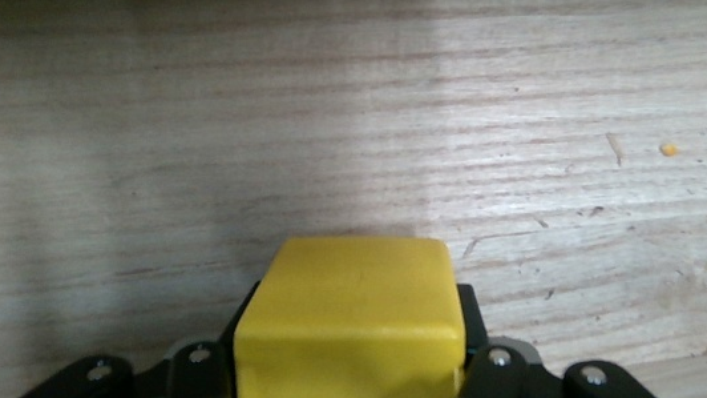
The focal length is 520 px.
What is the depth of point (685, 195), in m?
0.186
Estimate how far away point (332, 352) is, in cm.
11.0
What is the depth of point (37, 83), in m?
0.162
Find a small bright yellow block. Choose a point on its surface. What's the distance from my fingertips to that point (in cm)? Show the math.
Where the fingertips would meet: at (366, 312), depth: about 16.4 cm
Small bright yellow block: at (351, 332), depth: about 11.0 cm
Ahead = object depth - fingertip depth = 11.0 - 16.4 = -5.4 cm
Right of the fingertips: about 0.0 cm
Down from the fingertips: about -1.5 cm
Total distance = sqrt(ahead^2 + right^2 + down^2) = sqrt((-5.4)^2 + 0.0^2 + (-1.5)^2) = 5.6 cm
